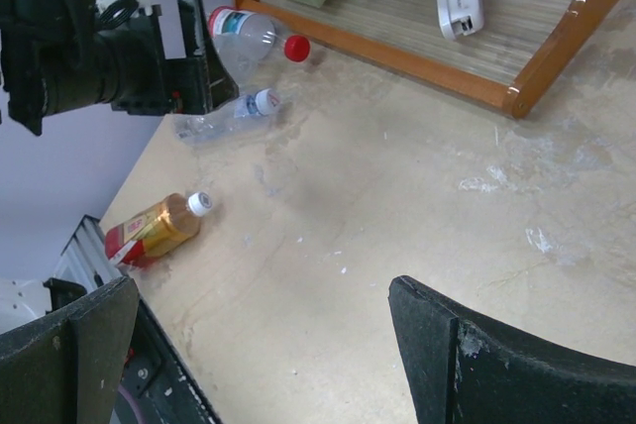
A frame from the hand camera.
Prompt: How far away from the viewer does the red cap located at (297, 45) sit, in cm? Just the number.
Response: 54.5

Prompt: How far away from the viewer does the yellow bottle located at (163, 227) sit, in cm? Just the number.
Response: 58.4

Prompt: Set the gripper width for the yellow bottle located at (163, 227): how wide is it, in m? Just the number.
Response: 0.066

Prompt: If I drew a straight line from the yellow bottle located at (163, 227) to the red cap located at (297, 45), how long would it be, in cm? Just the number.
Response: 29.6

